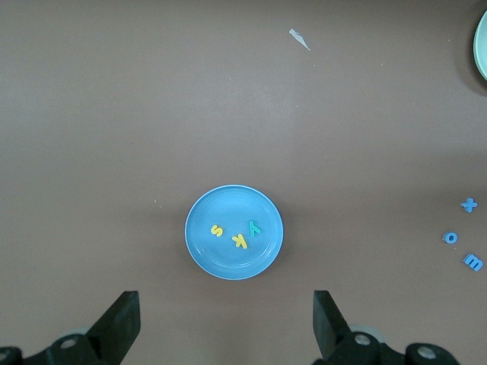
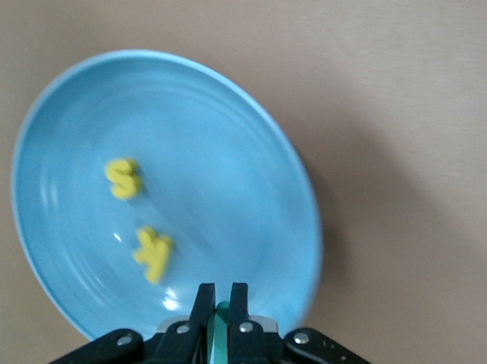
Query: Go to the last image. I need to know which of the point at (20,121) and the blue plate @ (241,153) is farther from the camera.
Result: point at (20,121)
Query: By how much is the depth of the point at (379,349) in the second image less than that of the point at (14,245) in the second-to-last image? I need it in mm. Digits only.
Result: 420
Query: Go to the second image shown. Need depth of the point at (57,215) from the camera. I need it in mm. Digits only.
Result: 224
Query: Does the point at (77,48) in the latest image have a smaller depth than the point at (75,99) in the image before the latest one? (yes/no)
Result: Yes
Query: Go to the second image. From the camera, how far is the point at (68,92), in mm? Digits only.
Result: 188
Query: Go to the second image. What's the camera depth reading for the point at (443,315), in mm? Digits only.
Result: 178
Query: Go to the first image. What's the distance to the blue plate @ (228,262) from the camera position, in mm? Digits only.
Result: 617
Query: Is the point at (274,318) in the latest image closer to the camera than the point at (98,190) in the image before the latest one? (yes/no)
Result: Yes
